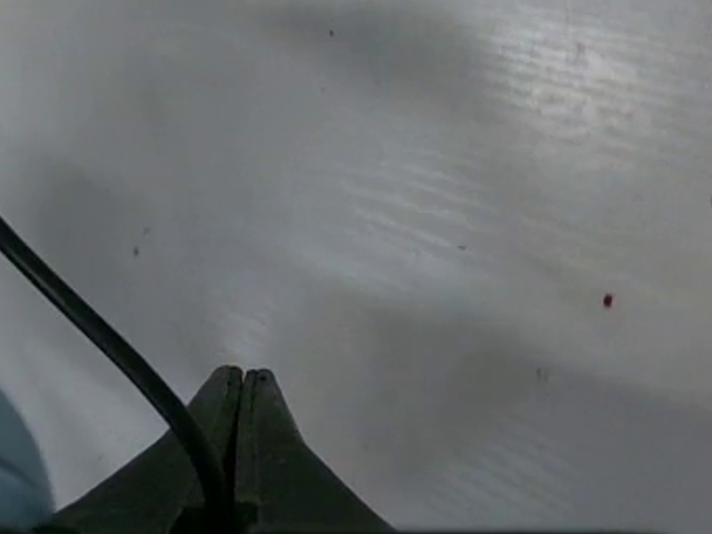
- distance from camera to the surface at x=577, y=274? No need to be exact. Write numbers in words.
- one hundred ninety millimetres
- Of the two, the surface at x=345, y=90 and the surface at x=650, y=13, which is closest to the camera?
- the surface at x=650, y=13
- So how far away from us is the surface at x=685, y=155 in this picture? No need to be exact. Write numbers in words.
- one hundred seventy-eight millimetres
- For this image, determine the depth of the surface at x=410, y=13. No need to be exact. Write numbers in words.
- two hundred one millimetres
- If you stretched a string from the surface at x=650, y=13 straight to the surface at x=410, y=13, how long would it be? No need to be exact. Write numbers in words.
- fifty-four millimetres
